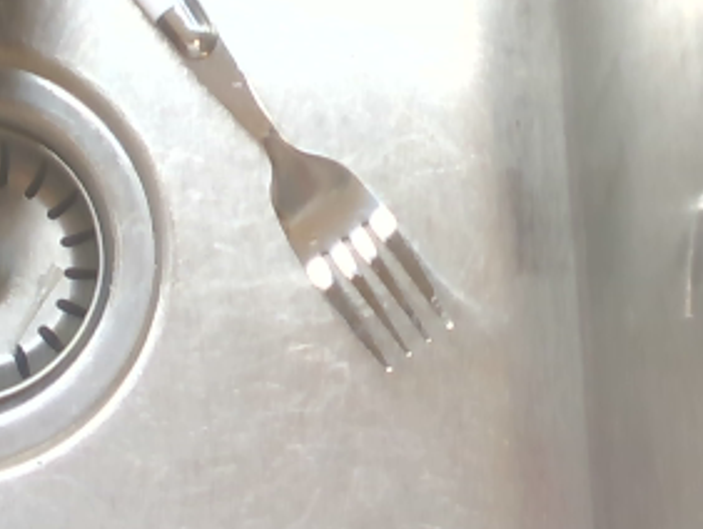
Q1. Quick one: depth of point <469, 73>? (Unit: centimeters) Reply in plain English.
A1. The camera's distance to point <469, 73> comes out to 41.0 cm.

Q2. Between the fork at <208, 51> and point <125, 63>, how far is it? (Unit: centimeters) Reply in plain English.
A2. The distance from point <125, 63> to the fork at <208, 51> is 2.3 cm.

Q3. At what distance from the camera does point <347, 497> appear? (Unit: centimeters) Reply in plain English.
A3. In camera coordinates, point <347, 497> has a depth of 40.9 cm.

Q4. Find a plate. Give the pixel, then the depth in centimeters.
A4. I can't tell, because I don't see any plate.

